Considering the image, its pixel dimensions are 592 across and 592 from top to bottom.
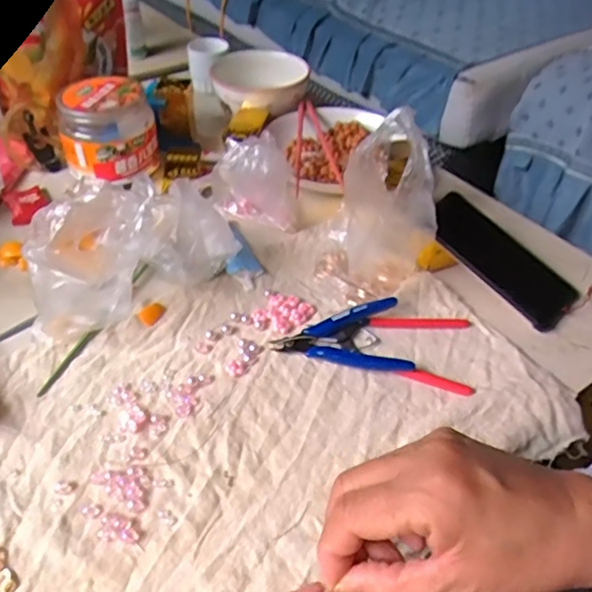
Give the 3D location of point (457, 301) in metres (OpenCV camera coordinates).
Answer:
(0.157, 0.006, 0.562)

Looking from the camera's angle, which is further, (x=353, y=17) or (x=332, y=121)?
(x=353, y=17)

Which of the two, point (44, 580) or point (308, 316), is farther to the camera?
point (308, 316)

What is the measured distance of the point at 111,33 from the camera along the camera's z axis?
732mm

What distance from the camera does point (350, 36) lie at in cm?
134.0

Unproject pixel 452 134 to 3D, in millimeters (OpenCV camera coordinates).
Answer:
(328, -340, 1216)

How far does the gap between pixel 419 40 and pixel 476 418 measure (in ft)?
3.322

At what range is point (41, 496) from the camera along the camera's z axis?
1.334 feet

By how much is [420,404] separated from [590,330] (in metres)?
0.201

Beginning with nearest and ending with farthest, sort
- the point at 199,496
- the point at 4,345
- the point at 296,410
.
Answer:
the point at 199,496 < the point at 296,410 < the point at 4,345

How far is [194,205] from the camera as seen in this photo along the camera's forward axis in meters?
0.530

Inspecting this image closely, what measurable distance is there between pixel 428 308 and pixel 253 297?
16.9 centimetres

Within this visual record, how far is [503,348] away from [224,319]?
0.255 metres

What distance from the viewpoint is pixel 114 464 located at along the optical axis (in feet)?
1.387

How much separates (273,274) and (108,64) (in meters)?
0.394

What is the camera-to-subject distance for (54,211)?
17.74 inches

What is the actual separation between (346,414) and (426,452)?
19.5cm

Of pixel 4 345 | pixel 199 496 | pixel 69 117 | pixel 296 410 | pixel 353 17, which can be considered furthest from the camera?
pixel 353 17

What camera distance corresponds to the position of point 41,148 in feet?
2.343

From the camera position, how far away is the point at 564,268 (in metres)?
0.612

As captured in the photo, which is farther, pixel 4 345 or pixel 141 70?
pixel 141 70

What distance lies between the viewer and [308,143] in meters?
0.769

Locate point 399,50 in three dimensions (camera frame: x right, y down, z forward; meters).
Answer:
(0.224, -0.531, 1.248)
